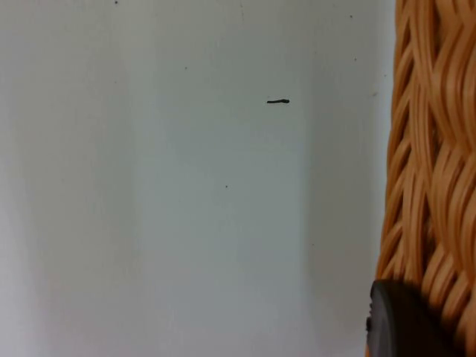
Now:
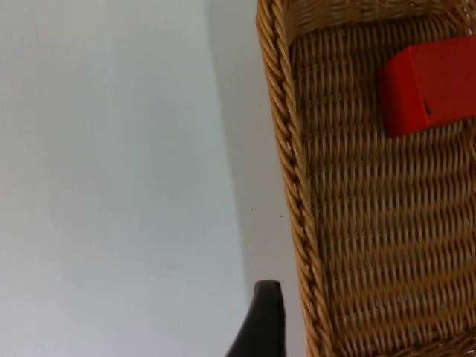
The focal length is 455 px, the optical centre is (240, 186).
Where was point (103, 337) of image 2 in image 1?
out of view
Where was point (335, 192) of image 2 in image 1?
out of view
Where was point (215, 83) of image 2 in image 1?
out of view
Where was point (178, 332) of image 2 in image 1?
out of view
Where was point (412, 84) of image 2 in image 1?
out of view
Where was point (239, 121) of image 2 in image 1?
out of view
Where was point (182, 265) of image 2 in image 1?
out of view
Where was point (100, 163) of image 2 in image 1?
out of view
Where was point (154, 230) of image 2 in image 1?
out of view
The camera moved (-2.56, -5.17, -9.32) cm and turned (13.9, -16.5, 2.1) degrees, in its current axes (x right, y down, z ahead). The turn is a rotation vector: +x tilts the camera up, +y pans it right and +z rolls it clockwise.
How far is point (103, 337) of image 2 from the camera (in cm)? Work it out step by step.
Match in image 1: out of view, so can't triangulate
Depth by eye ≈ 31.6 cm
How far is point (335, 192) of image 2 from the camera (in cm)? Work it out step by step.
Match in image 1: out of view, so can't triangulate
Depth by eye ≈ 32.8 cm
